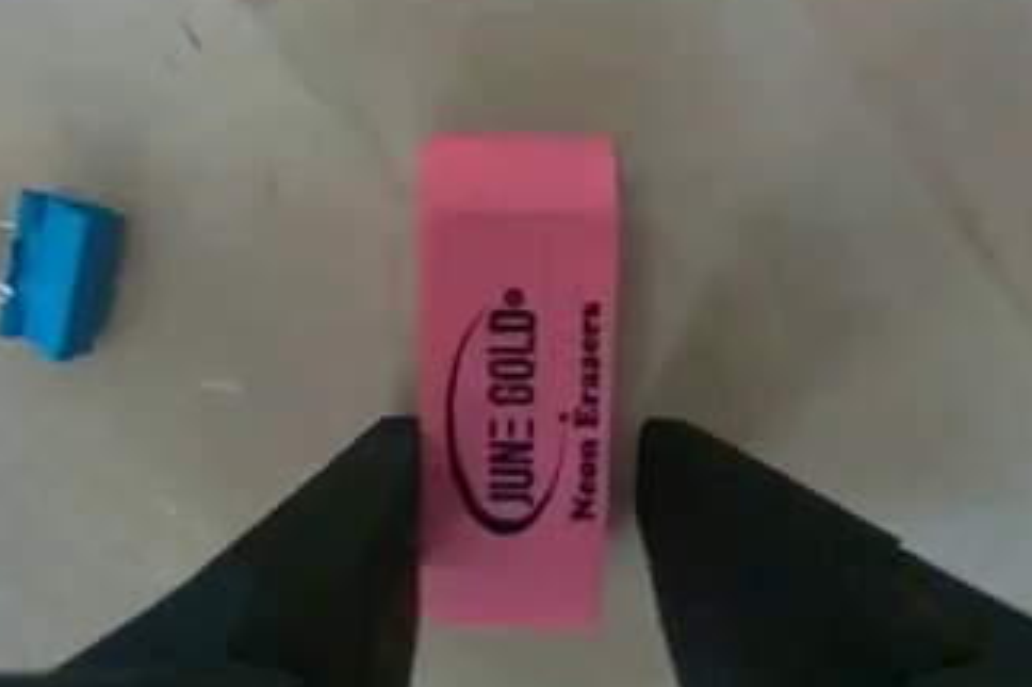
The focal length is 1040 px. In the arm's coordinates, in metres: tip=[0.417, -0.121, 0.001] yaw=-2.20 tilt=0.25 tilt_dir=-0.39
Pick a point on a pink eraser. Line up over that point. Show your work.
Pink eraser: pixel (522, 349)
Where the gripper would land: (535, 463)
Error right in the picture ≈ -0.002 m
Error up in the picture ≈ 0.012 m
Picture right, in the arm's axes = (cos(yaw), sin(yaw)) = (cos(-2.20), sin(-2.20)) = (-0.589, -0.808)
Picture up, in the arm's axes = (-sin(yaw), cos(yaw)) = (0.808, -0.589)
Move = error right * picture right + error up * picture up = -0.002 * (-0.589, -0.808) + 0.012 * (0.808, -0.589) = (0.011, -0.005) m
Goal = tip + move = (0.417, -0.121) + (0.011, -0.005) = (0.428, -0.126) m
Distance to move = sqrt(0.011^2 + (-0.005)^2) = 0.012 m
Lined up before moving (within 0.02 m)? 0.012 < 0.02, so yes
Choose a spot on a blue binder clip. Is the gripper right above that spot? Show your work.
Blue binder clip: pixel (17, 270)
Where the gripper would land: (535, 463)
Error right in the picture ≈ -0.053 m
Error up in the picture ≈ 0.021 m
Picture right, in the arm's axes = (cos(yaw), sin(yaw)) = (cos(-2.20), sin(-2.20)) = (-0.589, -0.808)
Picture up, in the arm's axes = (-sin(yaw), cos(yaw)) = (0.808, -0.589)
Move = error right * picture right + error up * picture up = -0.053 * (-0.589, -0.808) + 0.021 * (0.808, -0.589) = (0.048, 0.030) m
Goal = tip + move = (0.417, -0.121) + (0.048, 0.030) = (0.465, -0.091) m
Distance to move = sqrt(0.048^2 + 0.030^2) = 0.057 m
Lined up (within 0.02 m)? 0.057 >= 0.02, so no
